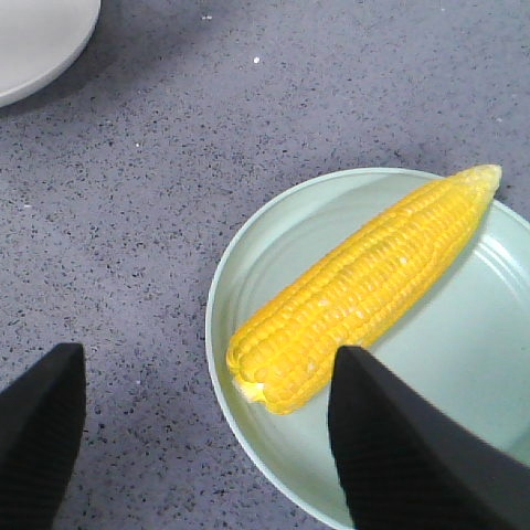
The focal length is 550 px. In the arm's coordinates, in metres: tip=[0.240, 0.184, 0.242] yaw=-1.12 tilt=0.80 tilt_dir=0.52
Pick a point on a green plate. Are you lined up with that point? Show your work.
Green plate: pixel (478, 347)
Spot straight below the gripper: (229, 446)
Gap right in the picture ≈ 0.131 m
Gap up in the picture ≈ 0.051 m
Picture right, in the arm's axes = (cos(yaw), sin(yaw)) = (cos(-1.12), sin(-1.12)) = (0.436, -0.900)
Picture up, in the arm's axes = (-sin(yaw), cos(yaw)) = (0.900, 0.436)
Move = gap right * picture right + gap up * picture up = 0.131 * (0.436, -0.900) + 0.051 * (0.900, 0.436) = (0.103, -0.096) m
New position = tip + move = (0.240, 0.184) + (0.103, -0.096) = (0.343, 0.088) m
Distance to move = sqrt(0.103^2 + (-0.096)^2) = 0.141 m
Lined up (within 0.02 m)? 0.141 >= 0.02, so no
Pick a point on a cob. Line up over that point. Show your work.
Cob: pixel (350, 297)
Spot straight below the gripper: (229, 446)
Gap right in the picture ≈ 0.058 m
Gap up in the picture ≈ 0.063 m
Picture right, in the arm's axes = (cos(yaw), sin(yaw)) = (cos(-1.12), sin(-1.12)) = (0.436, -0.900)
Picture up, in the arm's axes = (-sin(yaw), cos(yaw)) = (0.900, 0.436)
Move = gap right * picture right + gap up * picture up = 0.058 * (0.436, -0.900) + 0.063 * (0.900, 0.436) = (0.082, -0.025) m
New position = tip + move = (0.240, 0.184) + (0.082, -0.025) = (0.322, 0.159) m
Distance to move = sqrt(0.082^2 + (-0.025)^2) = 0.086 m
Lined up already (within 0.02 m)? 0.086 >= 0.02, so no
